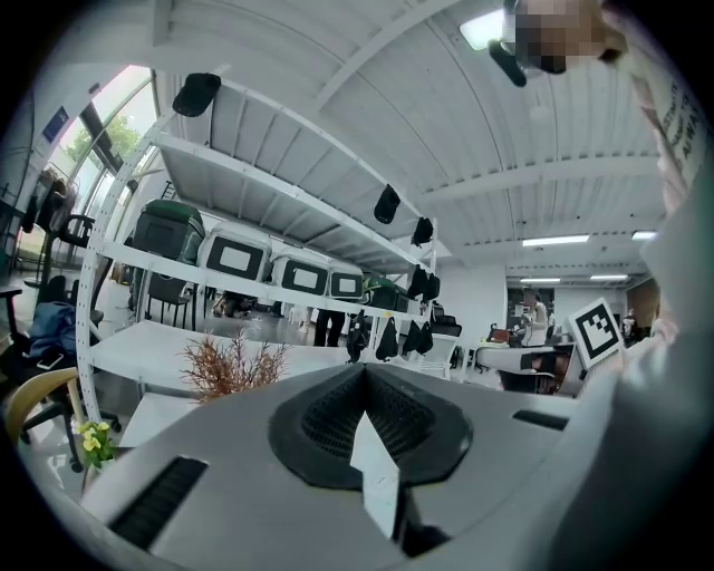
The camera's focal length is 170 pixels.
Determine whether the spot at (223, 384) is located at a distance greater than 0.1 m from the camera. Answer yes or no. Yes.
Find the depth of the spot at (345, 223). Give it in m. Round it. 0.82
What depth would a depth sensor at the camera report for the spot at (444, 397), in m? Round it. 0.06
